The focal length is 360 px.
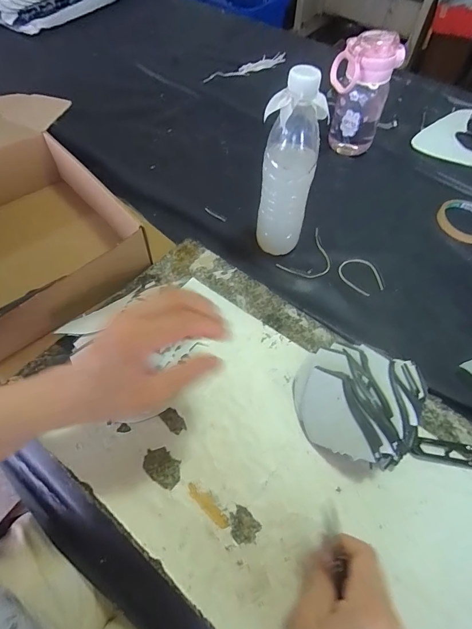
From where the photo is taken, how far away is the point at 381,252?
53.9cm

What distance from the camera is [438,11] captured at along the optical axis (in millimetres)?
1899

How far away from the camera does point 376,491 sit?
34.5 cm

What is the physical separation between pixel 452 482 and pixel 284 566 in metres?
0.184

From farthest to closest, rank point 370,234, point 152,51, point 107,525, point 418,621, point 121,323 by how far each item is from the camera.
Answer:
point 152,51 > point 370,234 > point 107,525 > point 418,621 > point 121,323

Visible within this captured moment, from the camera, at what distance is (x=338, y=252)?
0.541 m

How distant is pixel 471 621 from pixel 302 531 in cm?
14.8

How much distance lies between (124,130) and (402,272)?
586 mm

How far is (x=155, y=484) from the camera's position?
0.340 meters

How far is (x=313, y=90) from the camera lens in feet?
1.194

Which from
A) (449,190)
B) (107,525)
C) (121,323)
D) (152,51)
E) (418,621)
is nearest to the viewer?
(121,323)

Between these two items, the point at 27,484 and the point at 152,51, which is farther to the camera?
the point at 152,51

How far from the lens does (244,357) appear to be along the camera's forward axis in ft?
1.345

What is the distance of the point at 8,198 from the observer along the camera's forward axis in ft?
1.863

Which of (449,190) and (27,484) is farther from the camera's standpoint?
(449,190)

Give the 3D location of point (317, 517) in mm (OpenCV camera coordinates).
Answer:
(75, 188, 331)

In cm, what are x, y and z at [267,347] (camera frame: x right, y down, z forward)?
(3.7, 3.9, 42.4)

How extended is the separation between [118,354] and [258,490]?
0.199m

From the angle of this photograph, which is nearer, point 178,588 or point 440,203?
point 178,588

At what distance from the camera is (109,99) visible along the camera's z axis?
2.502 ft

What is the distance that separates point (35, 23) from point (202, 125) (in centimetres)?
60.2

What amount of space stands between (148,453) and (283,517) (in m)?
0.143

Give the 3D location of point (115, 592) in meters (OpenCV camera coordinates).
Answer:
(-0.135, 0.312, 0.401)
